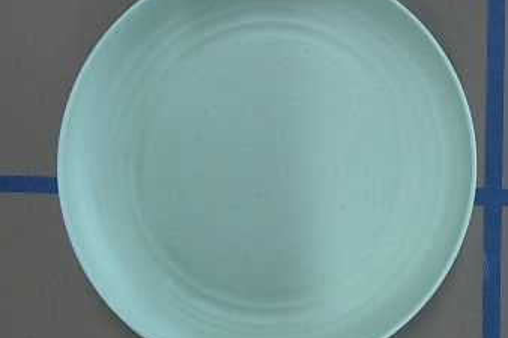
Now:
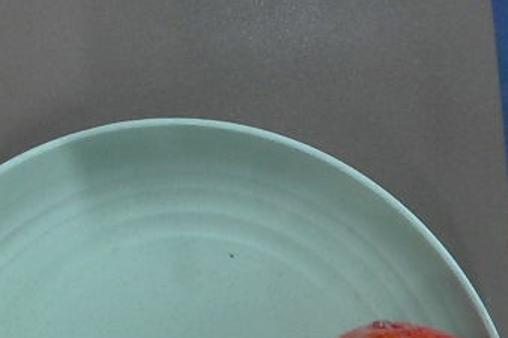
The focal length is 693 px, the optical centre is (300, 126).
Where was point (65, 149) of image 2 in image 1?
out of view
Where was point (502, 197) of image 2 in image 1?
[482, 28]
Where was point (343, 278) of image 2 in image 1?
[375, 67]
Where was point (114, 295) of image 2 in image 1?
[235, 65]
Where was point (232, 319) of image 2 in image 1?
[305, 86]
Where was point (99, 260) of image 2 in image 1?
[228, 43]
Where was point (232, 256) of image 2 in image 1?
[308, 48]
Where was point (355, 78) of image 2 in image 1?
out of view
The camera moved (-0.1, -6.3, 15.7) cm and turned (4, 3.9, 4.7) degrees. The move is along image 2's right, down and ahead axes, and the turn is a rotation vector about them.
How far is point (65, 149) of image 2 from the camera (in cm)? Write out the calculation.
Match in image 1: out of view, so can't triangulate
Estimated depth ≈ 24.2 cm
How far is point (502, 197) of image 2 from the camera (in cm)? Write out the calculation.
Match in image 1: (482, 28)
Lens distortion: small
Corrected for the turn = (482, 28) rotated by (-4, -3.9, -4.7) degrees = (425, 66)
Disparity in y = 66 - 197 = -131 px
Pixels from centre = 66 - 126 = -60 px
Depth = (focal length × move down - pixels from centre × move ahead) / disparity = (693 × (-6.3) - (-60) × 15.7) / (-131) = (-4365.9 - (-942)) / (-131) = -3423.9 / (-131) = 26.1 cm
